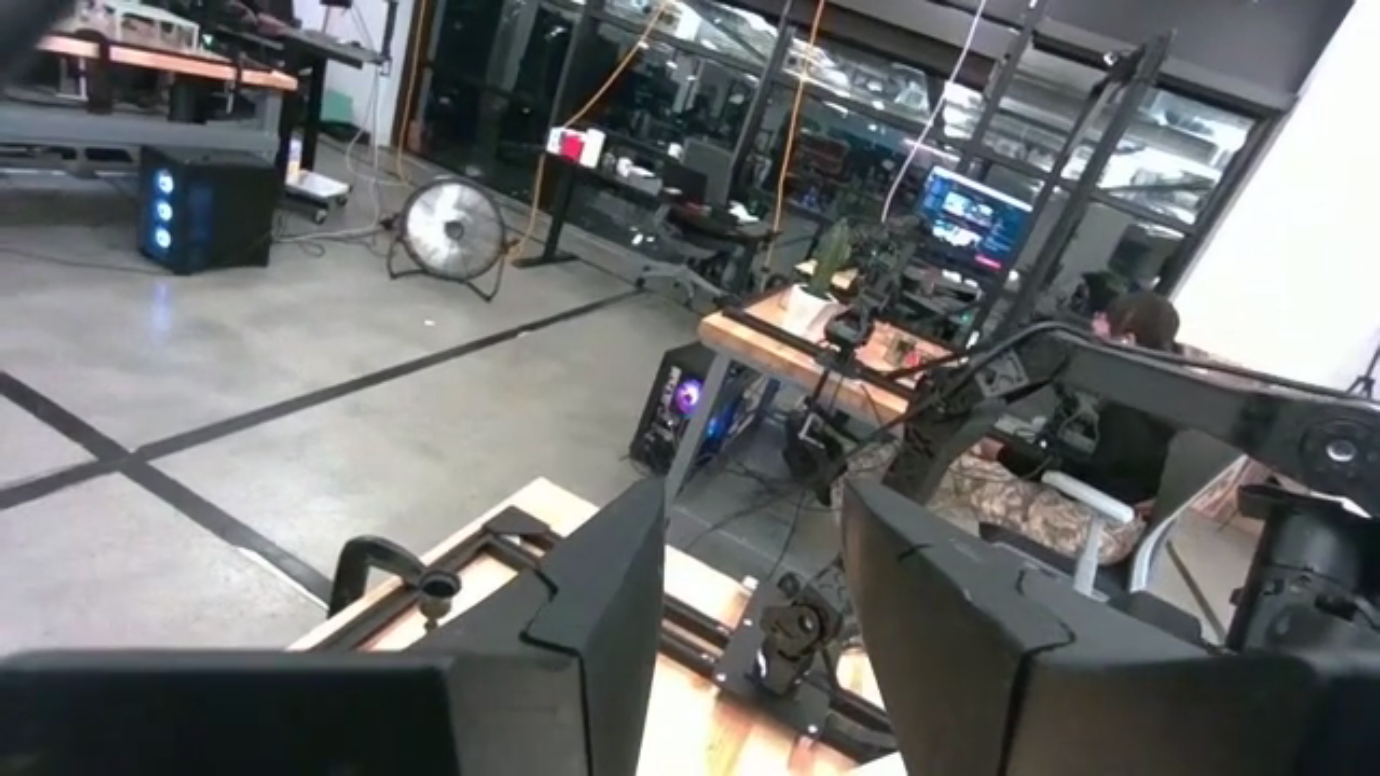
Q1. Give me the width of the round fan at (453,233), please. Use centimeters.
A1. 57.4 cm

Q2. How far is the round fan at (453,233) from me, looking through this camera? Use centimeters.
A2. 397.2 cm

